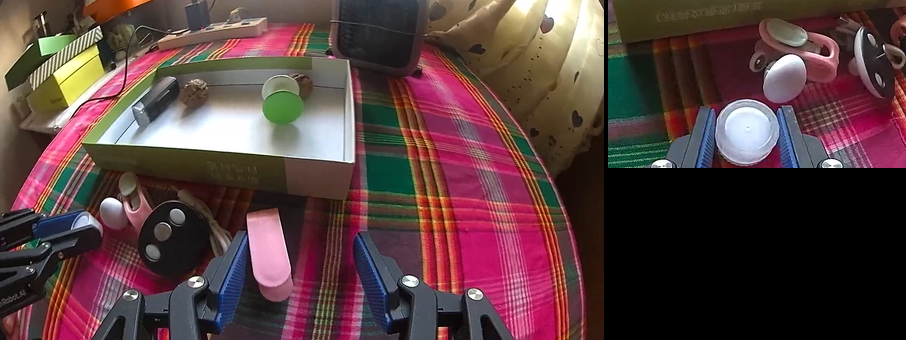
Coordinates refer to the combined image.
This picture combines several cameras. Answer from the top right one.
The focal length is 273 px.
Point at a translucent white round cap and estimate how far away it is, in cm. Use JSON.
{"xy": [747, 132], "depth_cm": 11.0}
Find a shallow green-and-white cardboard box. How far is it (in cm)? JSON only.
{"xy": [745, 5], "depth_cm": 15.0}
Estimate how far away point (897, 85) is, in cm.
16.3
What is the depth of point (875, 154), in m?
0.130
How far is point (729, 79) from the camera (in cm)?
14.5
